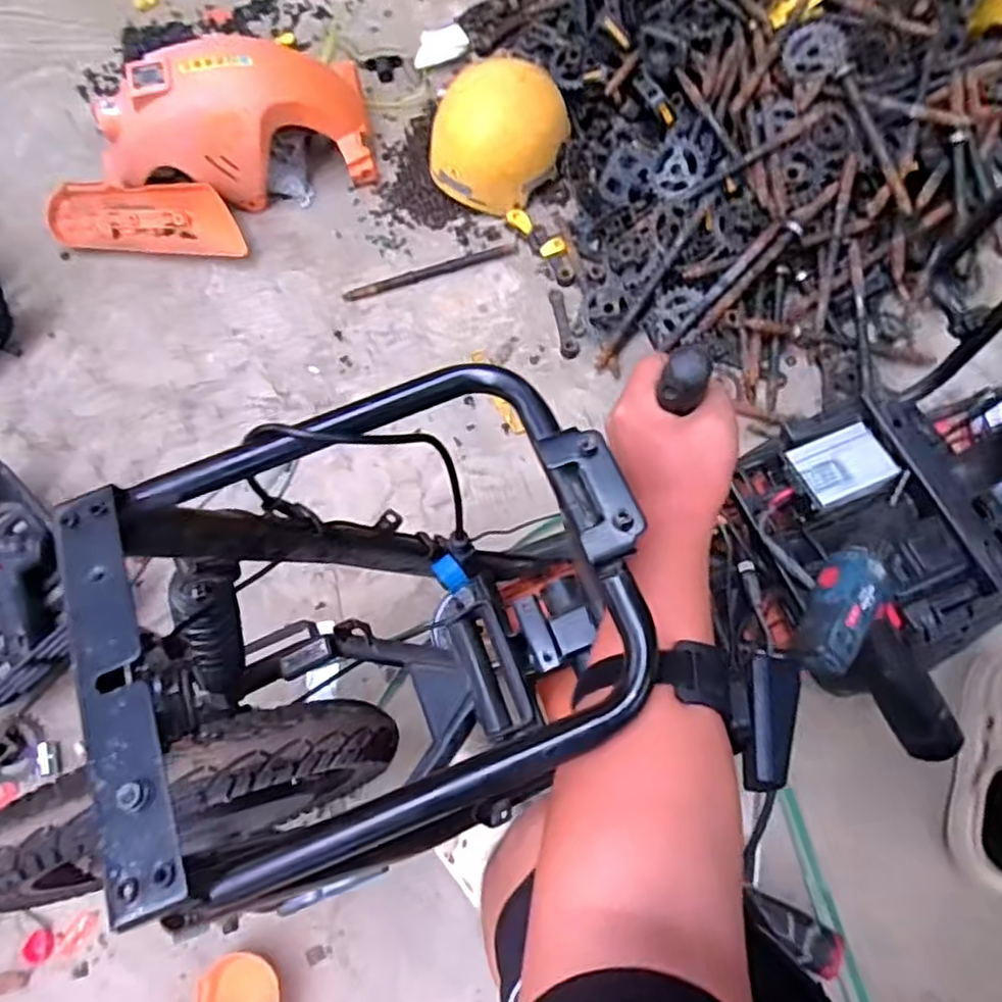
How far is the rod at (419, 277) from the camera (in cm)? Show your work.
Endpoints: (342, 298), (516, 246)
Physical size ≈ 29.7 cm
Size in the image = √((516 − 342)² + (298 − 246)²) = 182 px
Focal length ≈ 710 px
Depth = focal length × physical size / size in the image = 710 × 29.7 / 182 = 115.9 cm
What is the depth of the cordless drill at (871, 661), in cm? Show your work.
Endpoints: (838, 551), (935, 762)
Physical size ≈ 21.4 cm
Size in the image = √((935 − 838)² + (762 − 551)²) = 232 px
Depth = focal length × physical size / size in the image = 710 × 21.4 / 232 = 65.5 cm
